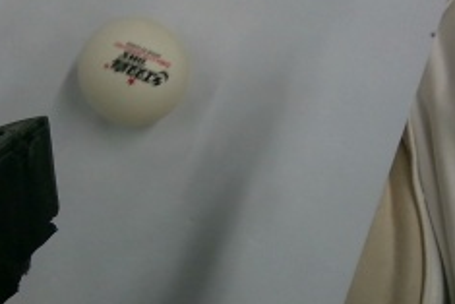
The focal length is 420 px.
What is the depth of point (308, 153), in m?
0.185
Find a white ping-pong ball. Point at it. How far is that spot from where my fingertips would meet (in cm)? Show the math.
Where the fingertips would meet: pixel (258, 146), depth ≈ 11.4 cm
White ping-pong ball: pixel (132, 62), depth ≈ 13.9 cm
Ahead = object depth - fingertip depth = 13.9 - 11.4 = 2.5 cm
Right of the fingertips ≈ -3.9 cm
Down from the fingertips ≈ -2.6 cm
Distance = √(ahead² + right² + down²) = √(2.5² + (-3.9)² + (-2.6)²) = 5.3 cm
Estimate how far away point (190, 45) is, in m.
0.183
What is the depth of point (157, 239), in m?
0.172
